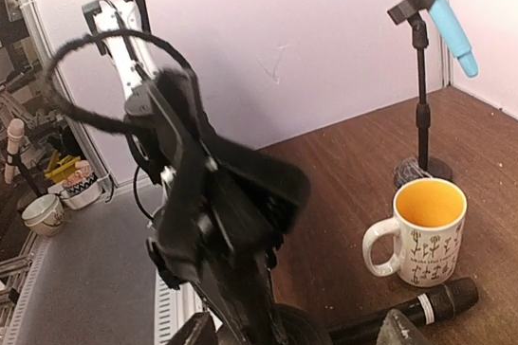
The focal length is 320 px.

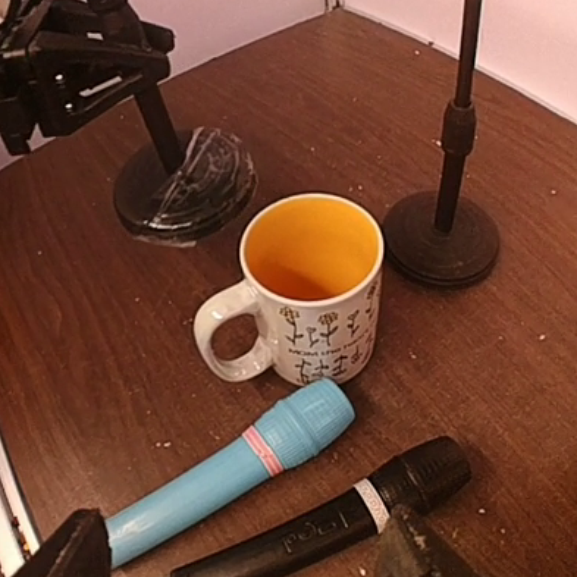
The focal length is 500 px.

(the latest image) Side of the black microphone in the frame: right.
